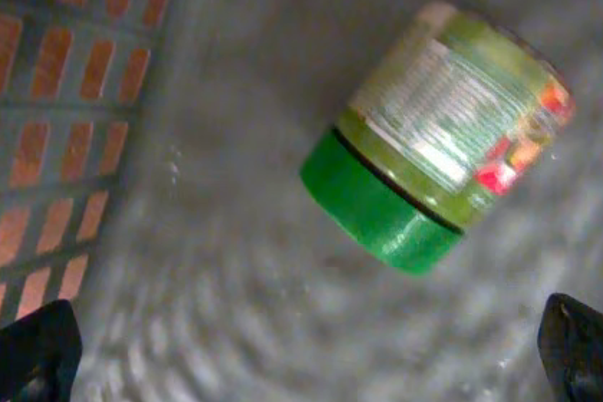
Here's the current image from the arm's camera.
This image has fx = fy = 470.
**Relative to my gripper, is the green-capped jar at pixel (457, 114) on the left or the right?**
Easy: right.

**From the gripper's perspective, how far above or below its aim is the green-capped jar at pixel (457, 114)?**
Jog 2.0cm up.

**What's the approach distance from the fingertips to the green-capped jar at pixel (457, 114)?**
6.8cm or so.

